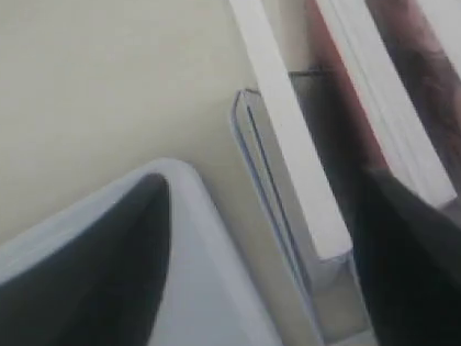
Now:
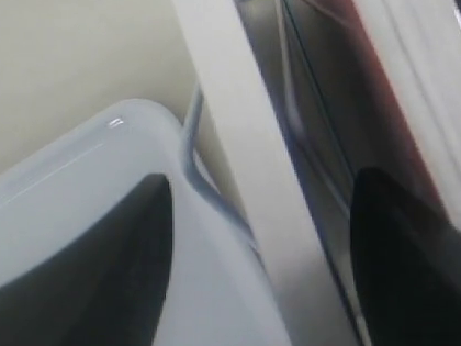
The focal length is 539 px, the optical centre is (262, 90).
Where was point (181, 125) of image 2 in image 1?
[202, 179]
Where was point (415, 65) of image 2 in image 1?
[360, 46]
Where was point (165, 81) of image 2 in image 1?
[191, 145]
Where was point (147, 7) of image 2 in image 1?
[182, 90]
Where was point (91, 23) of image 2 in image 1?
[137, 101]
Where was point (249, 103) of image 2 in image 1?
[277, 66]
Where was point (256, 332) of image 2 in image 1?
out of view
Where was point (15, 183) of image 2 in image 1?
[61, 224]
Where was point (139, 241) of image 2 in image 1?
on the gripper
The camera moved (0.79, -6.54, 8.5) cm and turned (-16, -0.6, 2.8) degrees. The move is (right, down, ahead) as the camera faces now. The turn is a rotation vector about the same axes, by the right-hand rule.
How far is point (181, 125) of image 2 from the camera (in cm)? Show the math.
Match in image 1: (202, 179)
Lens distortion: small
Without the rotation = (202, 179) rotated by (16, 0.6, -2.8) degrees = (209, 30)
Disparity in y = 30 - 125 = -95 px
Pixels from centre = 30 - 90 = -60 px
Depth = (focal length * move down - pixels from centre * move ahead) / disparity = (539 * (-6.54) - (-60) * 8.5) / (-95) = (-3525.06 - (-510)) / (-95) = -3015.06 / (-95) = 31.7 cm
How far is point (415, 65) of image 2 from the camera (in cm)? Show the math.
Match in image 1: (360, 46)
Lens distortion: small
Without the rotation = (360, 46) rotated by (16, 0.6, -2.8) degrees = (366, -119)
Disparity in y = -119 - 65 = -184 px
Pixels from centre = -119 - 90 = -209 px
Depth = (focal length * move down - pixels from centre * move ahead) / disparity = (539 * (-6.54) - (-209) * 8.5) / (-184) = (-3525.06 - (-1776.5)) / (-184) = -1748.56 / (-184) = 9.5 cm
